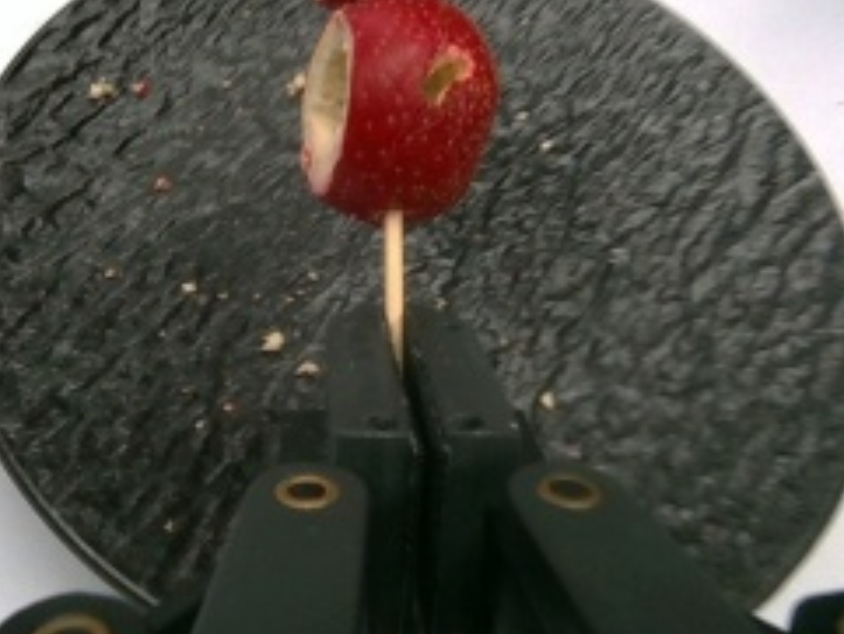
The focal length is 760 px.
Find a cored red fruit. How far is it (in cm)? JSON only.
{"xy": [400, 75], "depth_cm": 9.0}
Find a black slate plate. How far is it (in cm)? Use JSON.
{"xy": [639, 260], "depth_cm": 18.6}
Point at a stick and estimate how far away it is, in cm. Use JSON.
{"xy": [393, 320], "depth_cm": 10.2}
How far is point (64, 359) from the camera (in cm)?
15.1
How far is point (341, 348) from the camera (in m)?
0.10
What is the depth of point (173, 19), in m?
0.20
